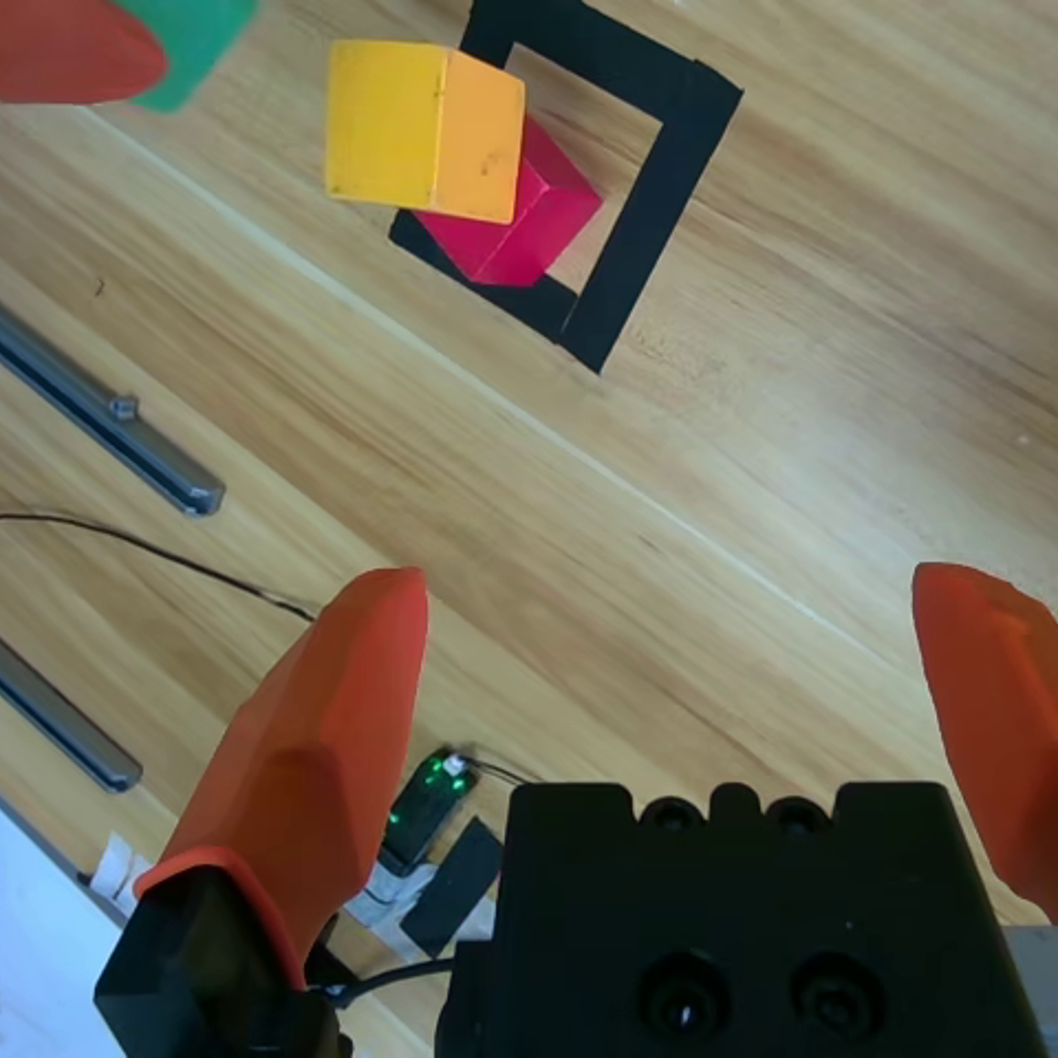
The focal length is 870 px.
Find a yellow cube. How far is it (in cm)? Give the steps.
Position in the image: (424, 115)
Edge pixels: (328, 117), (521, 139)
Apparent span = √((521 - 328)² + (139 - 117)²) = 194 px
Physical span ≈ 5.3 cm
Depth = focal length × physical span / apparent span = 870 × 5.3 / 194 = 23.8 cm
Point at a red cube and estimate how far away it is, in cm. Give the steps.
Position in the image: (497, 254)
Edge pixels: (457, 264), (571, 164)
Apparent span = √((571 - 457)² + (264 - 164)²) = 152 px
Physical span ≈ 5.1 cm
Depth = focal length × physical span / apparent span = 870 × 5.1 / 152 = 29.2 cm
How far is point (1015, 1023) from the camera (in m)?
0.062
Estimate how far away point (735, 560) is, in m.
0.306
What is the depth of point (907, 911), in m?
0.070
